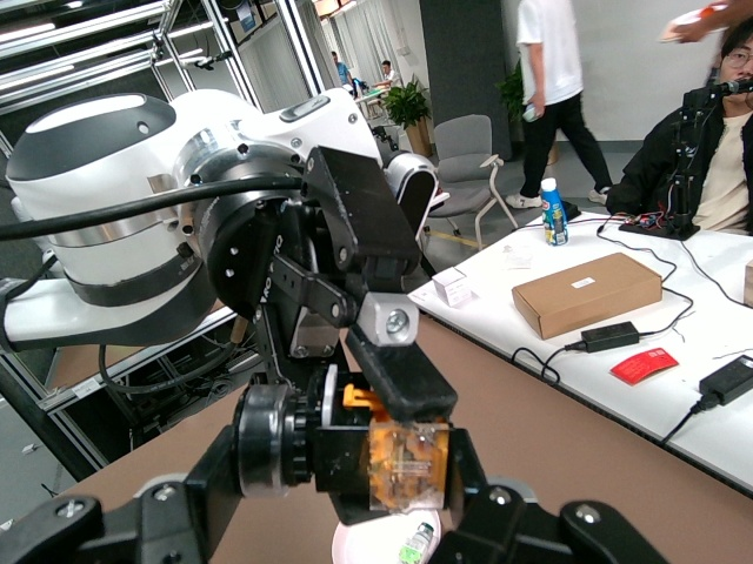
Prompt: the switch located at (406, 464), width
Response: 2.3 cm

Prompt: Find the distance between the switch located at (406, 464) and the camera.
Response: 13.5 cm

